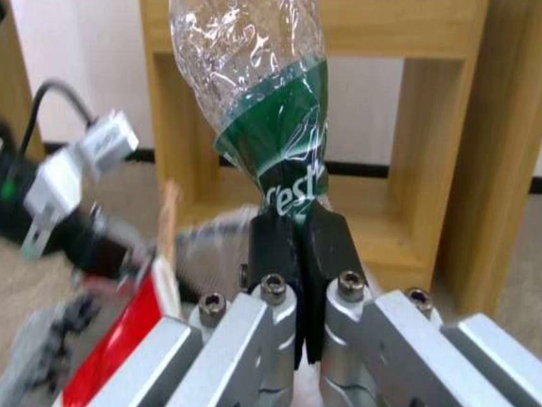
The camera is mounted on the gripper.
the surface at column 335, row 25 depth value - 52 centimetres
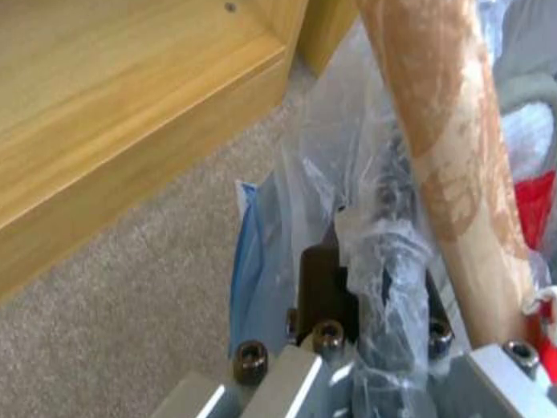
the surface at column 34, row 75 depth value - 39 centimetres
